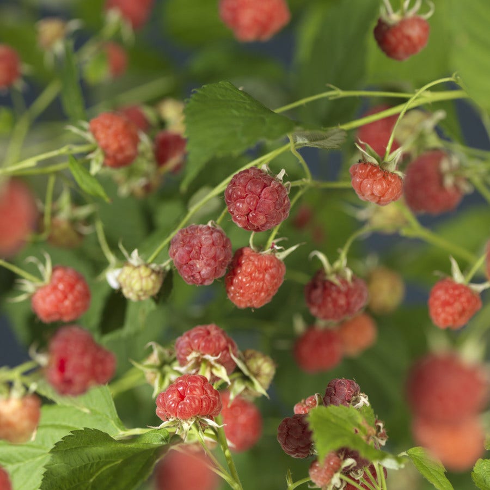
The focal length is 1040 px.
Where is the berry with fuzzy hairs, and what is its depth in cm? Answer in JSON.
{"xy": [446, 387], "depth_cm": 25.4}
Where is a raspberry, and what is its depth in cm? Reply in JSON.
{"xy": [451, 441], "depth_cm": 23.7}
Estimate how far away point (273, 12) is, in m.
0.213
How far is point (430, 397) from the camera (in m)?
0.249
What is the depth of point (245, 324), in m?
0.215
